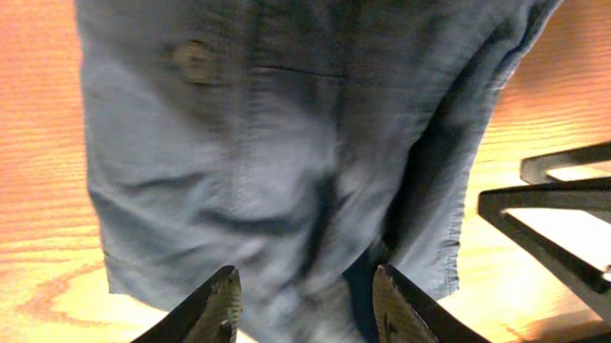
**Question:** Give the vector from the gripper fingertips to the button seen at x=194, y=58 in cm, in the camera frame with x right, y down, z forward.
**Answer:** -7.0, -10.4, 9.6

